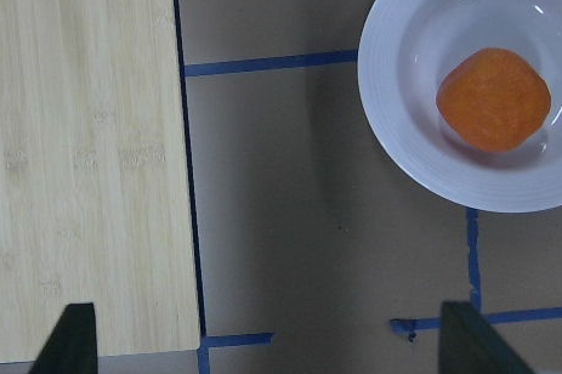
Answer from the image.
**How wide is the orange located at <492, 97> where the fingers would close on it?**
In reality, the orange located at <492, 97> is 3.0 inches wide.

